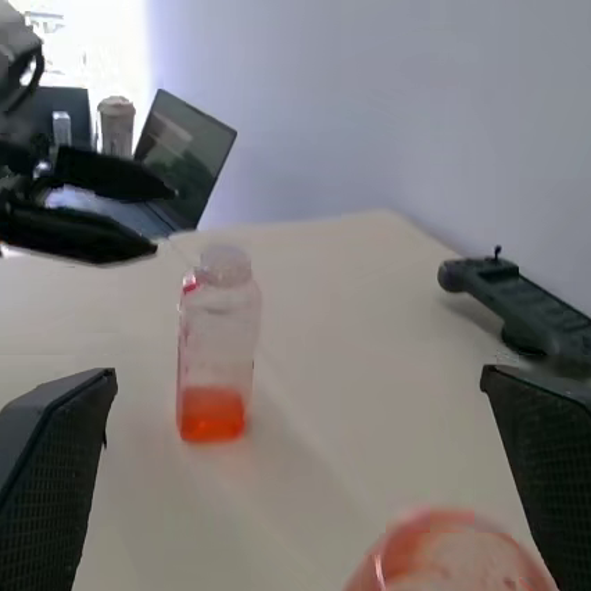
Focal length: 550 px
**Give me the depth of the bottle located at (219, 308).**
35.6 cm

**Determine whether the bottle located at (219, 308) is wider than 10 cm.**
no

